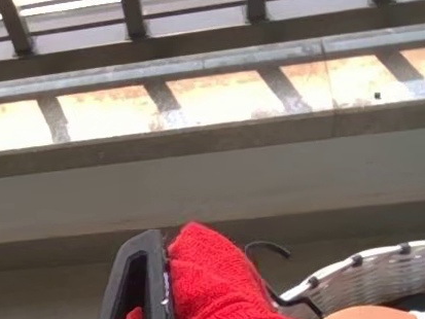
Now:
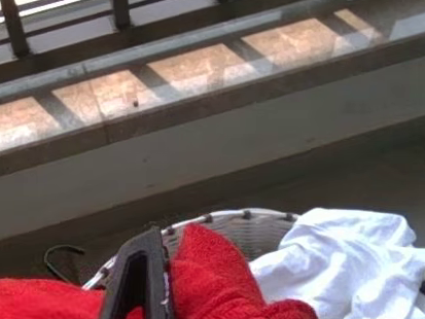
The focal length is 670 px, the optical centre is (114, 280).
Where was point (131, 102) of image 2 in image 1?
[371, 92]
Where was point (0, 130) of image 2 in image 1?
[213, 102]
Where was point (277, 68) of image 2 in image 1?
out of view
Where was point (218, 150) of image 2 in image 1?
out of view
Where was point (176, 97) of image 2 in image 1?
out of view
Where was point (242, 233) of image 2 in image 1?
out of view
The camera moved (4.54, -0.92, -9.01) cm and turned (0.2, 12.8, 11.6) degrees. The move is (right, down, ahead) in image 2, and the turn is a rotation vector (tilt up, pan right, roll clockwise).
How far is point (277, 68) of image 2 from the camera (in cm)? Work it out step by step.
Same point in image 1: out of view, so can't triangulate
Estimated depth ≈ 83.5 cm
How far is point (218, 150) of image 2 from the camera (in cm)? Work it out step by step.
Same point in image 1: out of view, so can't triangulate
Estimated depth ≈ 95.5 cm
